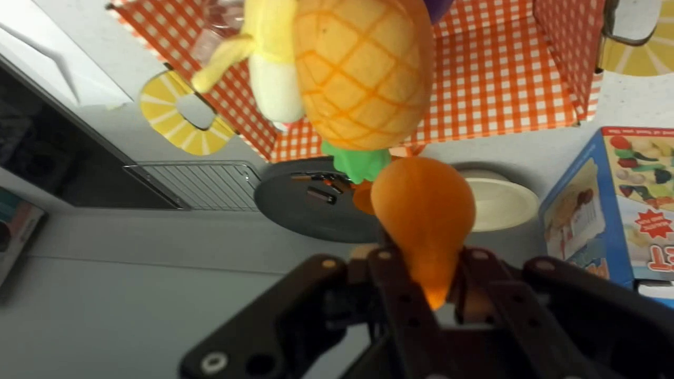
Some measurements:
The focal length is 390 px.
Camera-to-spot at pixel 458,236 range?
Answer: 14.2 centimeters
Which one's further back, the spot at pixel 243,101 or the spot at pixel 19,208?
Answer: the spot at pixel 19,208
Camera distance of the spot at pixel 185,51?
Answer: 27.1 centimeters
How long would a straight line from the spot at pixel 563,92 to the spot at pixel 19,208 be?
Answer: 102.3 centimeters
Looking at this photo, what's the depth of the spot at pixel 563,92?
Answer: 26.5 centimeters
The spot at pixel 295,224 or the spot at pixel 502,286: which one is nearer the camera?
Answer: the spot at pixel 502,286
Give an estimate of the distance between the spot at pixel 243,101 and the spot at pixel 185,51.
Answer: 6.8 centimeters
